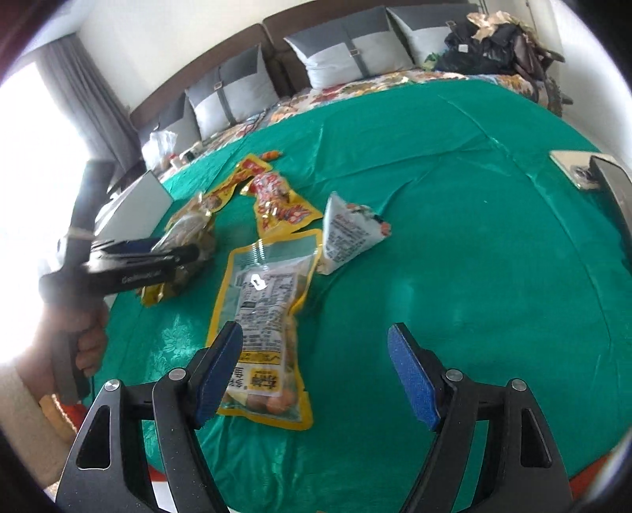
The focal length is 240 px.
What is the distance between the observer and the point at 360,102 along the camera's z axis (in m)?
0.45

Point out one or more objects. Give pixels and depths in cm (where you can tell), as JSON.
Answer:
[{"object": "white triangular packet", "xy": [348, 233], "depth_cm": 17.1}, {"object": "yellow-edged clear pouch", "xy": [268, 292]}]

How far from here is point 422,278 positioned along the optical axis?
155 millimetres

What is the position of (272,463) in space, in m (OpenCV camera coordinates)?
(-0.025, 0.125, 0.111)

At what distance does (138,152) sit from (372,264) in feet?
7.30

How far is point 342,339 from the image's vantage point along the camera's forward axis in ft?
0.50

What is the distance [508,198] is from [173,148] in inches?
66.20

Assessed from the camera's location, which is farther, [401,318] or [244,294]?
[244,294]

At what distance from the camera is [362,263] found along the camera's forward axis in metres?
0.18

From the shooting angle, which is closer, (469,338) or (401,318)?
(469,338)

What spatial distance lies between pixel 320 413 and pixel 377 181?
0.22m

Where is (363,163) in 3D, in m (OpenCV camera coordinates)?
(0.060, -0.117, 0.271)

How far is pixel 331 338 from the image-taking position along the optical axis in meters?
0.15

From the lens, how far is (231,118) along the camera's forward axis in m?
1.17

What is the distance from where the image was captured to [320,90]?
101.9 centimetres

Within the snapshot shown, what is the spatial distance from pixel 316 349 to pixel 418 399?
9.1 cm

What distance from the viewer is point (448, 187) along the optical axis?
0.642 ft
